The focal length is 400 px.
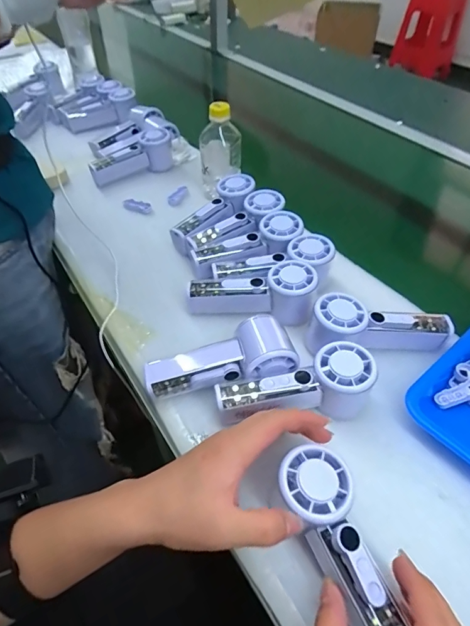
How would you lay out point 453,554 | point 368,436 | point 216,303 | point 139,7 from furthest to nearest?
point 139,7 → point 216,303 → point 368,436 → point 453,554

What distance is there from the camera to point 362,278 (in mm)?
557

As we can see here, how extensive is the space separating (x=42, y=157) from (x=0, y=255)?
1.682 feet

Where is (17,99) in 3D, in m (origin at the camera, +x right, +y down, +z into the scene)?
(-0.487, -0.479, 0.887)

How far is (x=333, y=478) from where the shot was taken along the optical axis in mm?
302

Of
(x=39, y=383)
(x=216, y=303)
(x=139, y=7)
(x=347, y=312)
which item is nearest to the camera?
(x=347, y=312)

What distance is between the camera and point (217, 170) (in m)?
0.664

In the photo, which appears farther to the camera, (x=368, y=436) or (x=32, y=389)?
(x=32, y=389)

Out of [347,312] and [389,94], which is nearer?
[347,312]

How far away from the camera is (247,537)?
265 mm

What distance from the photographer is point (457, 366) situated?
1.387 feet

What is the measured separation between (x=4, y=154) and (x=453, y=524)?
60.4 centimetres

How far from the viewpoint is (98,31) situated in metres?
2.054

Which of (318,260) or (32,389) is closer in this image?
(318,260)

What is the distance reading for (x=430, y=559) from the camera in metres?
0.325

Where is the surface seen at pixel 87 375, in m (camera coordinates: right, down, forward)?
(-0.248, 0.105, 0.668)

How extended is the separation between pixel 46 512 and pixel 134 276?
580 mm

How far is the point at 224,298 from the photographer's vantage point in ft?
1.556

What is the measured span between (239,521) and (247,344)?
0.192 metres

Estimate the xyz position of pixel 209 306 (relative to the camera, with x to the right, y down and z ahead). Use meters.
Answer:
(-0.031, -0.008, 0.482)

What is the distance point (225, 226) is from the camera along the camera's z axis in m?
0.556

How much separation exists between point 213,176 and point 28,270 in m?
0.328

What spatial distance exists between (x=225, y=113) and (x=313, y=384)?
1.392 ft
